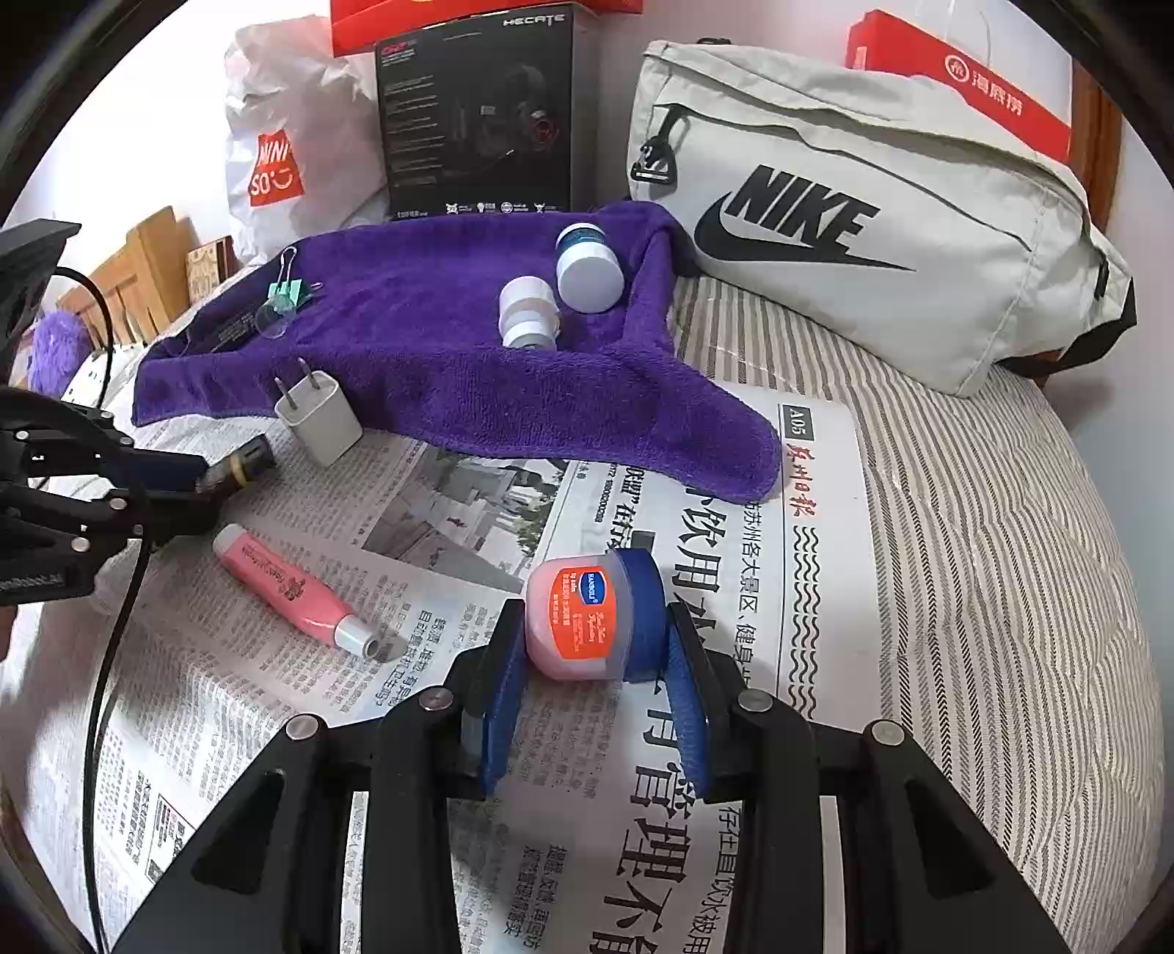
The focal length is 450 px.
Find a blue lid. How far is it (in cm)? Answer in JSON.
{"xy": [650, 617], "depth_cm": 10.8}
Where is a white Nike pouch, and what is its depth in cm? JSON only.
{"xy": [870, 203], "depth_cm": 18.1}
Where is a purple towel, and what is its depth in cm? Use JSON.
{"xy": [401, 323], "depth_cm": 23.4}
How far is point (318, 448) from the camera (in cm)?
15.7
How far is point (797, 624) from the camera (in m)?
0.124
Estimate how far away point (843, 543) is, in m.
0.141
